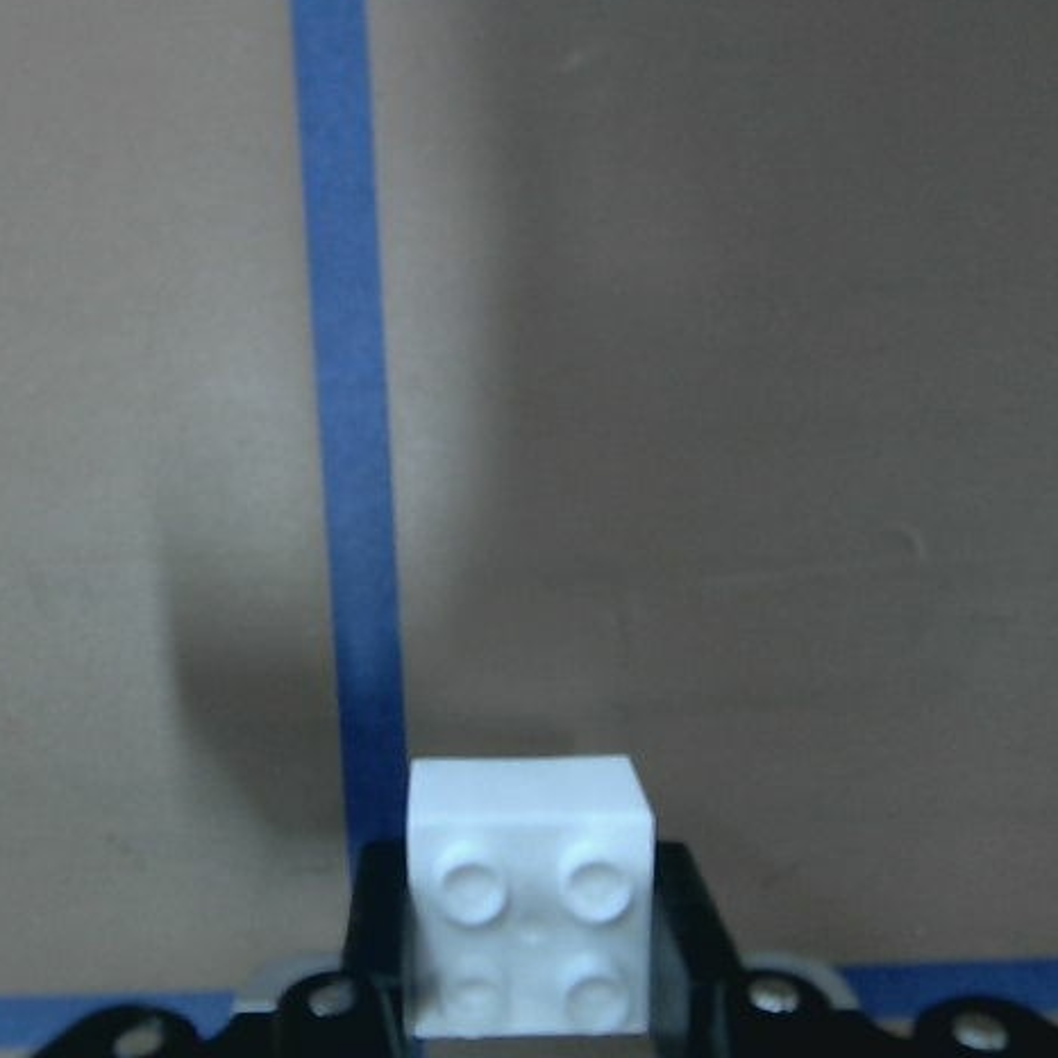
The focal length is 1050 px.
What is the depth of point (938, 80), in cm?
14.6
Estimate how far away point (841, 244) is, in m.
0.151
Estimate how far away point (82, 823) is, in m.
0.170
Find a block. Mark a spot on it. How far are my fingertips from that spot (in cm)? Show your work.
Where the fingertips would meet: pixel (534, 895), depth ≈ 16.0 cm
Block: pixel (530, 852), depth ≈ 13.9 cm
Ahead = object depth - fingertip depth = 13.9 - 16.0 = -2.1 cm
Right of the fingertips ≈ -0.2 cm
Down from the fingertips ≈ -1.3 cm
Distance = √(ahead² + right² + down²) = √((-2.1)² + (-0.2)² + (-1.3)²) = 2.5 cm
